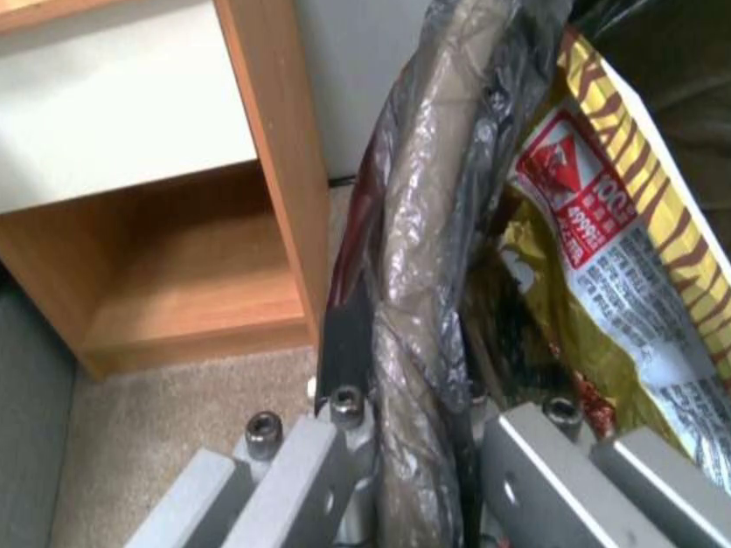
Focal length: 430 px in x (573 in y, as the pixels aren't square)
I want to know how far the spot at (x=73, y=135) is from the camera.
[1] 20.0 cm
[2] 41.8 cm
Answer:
2
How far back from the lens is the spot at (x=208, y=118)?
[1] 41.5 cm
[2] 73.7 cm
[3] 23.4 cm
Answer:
1
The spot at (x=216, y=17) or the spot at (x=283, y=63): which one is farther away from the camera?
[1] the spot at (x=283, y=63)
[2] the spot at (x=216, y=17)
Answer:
1
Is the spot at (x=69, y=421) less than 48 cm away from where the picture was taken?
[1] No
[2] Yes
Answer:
1
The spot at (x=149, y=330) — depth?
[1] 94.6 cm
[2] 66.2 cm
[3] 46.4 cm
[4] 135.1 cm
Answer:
2
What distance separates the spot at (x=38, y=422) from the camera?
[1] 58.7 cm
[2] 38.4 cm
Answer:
1
